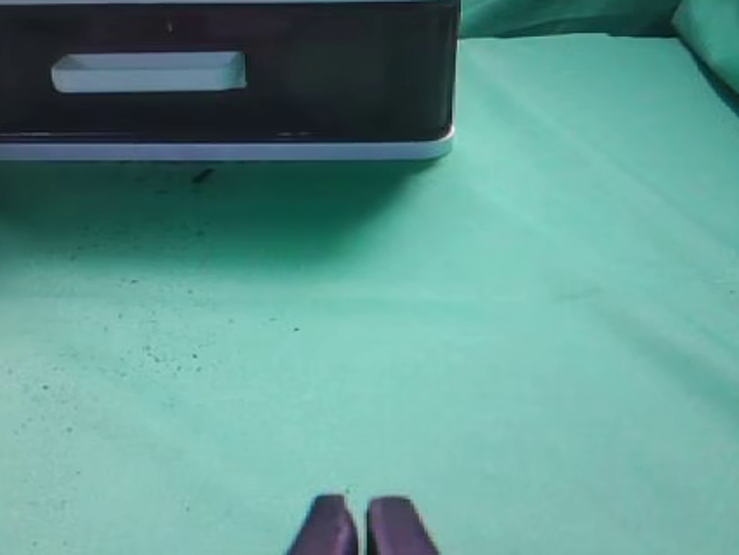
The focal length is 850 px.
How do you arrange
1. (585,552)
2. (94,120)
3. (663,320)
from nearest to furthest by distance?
(585,552) < (663,320) < (94,120)

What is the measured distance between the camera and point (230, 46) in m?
0.417

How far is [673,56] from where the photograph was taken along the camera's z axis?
0.573 meters

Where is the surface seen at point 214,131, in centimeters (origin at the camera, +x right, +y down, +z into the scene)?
(-8.0, -7.6, 44.5)

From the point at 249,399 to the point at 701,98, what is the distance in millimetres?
352

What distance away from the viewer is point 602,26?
647 millimetres

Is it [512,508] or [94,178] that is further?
[94,178]

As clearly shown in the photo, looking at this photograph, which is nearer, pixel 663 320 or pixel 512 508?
pixel 512 508

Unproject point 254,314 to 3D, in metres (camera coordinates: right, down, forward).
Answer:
(-0.049, 0.016, 0.364)

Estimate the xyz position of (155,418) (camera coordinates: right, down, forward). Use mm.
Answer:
(-79, 52, 315)

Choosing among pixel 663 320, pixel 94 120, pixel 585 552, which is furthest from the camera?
pixel 94 120

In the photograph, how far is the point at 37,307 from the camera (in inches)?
14.71

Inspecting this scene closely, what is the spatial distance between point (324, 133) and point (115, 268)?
129 millimetres

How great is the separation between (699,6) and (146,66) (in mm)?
394

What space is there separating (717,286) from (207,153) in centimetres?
25.7

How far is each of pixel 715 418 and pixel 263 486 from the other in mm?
161

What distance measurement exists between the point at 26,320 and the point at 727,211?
0.329 m

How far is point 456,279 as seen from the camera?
37.9 cm

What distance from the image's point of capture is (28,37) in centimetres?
41.6

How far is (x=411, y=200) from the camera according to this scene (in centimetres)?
43.4

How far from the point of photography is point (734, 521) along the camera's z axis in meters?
0.269

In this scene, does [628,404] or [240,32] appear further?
[240,32]

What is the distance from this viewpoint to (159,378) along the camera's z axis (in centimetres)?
33.3
